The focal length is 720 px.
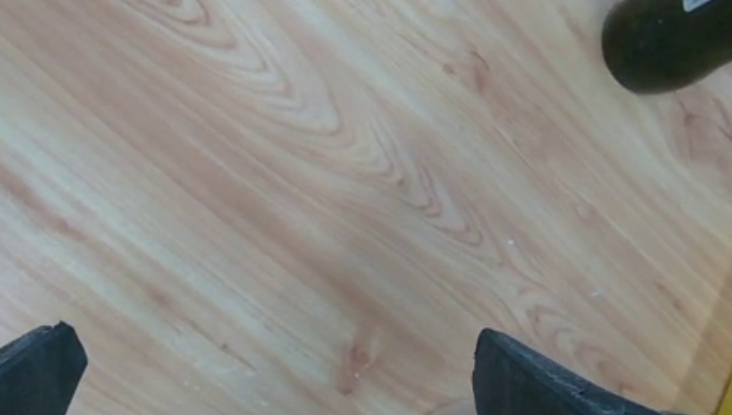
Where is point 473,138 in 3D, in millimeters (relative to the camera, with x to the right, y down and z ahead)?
(58, -38, 414)

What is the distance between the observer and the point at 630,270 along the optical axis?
448 millimetres

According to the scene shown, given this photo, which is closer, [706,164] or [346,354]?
[346,354]

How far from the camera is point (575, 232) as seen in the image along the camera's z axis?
43.5 cm

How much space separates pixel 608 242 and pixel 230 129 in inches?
9.35

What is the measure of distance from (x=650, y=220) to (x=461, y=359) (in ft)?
0.526

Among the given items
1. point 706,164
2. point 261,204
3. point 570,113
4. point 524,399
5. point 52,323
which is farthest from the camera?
point 706,164

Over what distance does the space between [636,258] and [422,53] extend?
18.1 centimetres

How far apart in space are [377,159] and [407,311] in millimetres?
81

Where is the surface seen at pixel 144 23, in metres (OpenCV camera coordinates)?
(-0.107, -0.088, 0.339)

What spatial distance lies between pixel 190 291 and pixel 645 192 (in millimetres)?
290

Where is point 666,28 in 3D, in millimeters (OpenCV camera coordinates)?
(166, -99, 430)

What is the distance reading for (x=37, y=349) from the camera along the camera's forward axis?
0.122 metres

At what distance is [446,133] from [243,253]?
0.137 metres

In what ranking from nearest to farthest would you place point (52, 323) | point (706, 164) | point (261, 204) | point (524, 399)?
point (524, 399) < point (52, 323) < point (261, 204) < point (706, 164)

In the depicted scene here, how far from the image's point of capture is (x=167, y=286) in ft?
1.059

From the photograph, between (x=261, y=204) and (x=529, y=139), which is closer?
(x=261, y=204)

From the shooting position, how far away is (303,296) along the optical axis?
13.87 inches

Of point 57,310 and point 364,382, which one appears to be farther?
point 364,382

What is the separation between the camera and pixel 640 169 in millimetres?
465

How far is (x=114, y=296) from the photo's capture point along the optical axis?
12.25 inches

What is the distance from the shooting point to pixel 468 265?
39.8 centimetres

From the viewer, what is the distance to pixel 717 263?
0.482 metres
